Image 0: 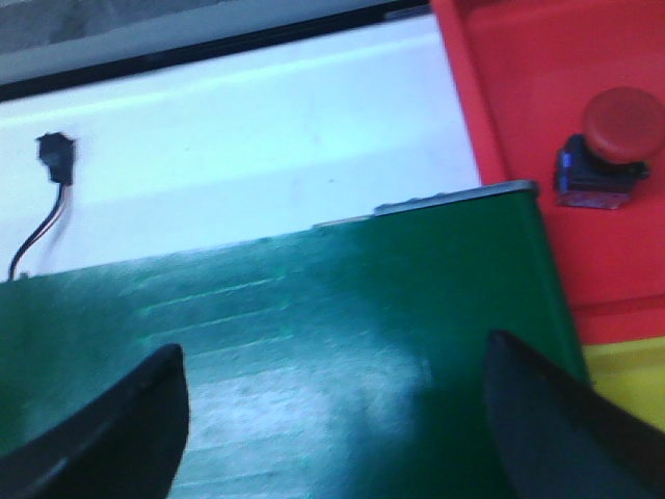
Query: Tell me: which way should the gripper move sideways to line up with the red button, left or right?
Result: right
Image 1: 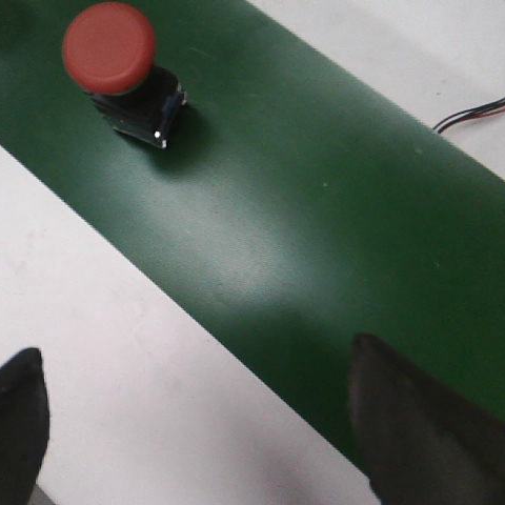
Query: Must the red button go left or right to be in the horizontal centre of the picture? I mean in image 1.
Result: right
